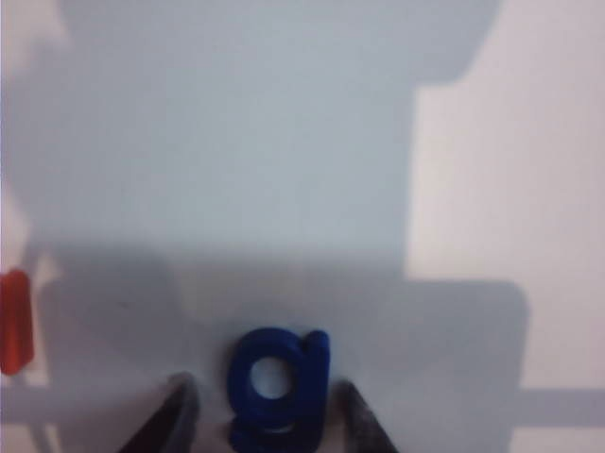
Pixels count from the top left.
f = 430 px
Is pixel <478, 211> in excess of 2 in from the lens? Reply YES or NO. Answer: YES
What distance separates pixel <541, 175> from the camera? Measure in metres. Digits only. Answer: 0.092
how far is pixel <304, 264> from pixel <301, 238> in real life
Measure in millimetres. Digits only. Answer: 6
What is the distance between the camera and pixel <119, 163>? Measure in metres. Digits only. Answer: 0.091
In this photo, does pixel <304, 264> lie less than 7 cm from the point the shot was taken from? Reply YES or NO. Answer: NO
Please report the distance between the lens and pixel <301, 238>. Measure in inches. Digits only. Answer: 3.8
